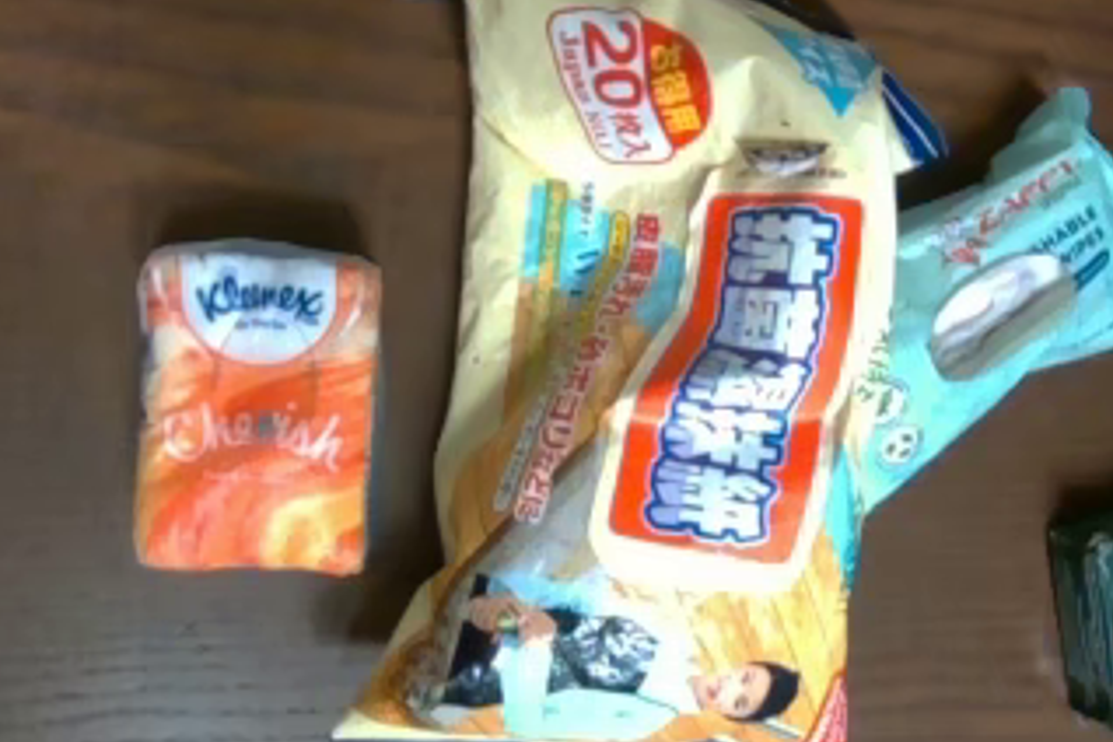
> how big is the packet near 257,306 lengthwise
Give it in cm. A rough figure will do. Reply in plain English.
Around 7cm long.
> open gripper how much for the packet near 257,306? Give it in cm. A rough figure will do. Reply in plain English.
My estimate is 5cm.
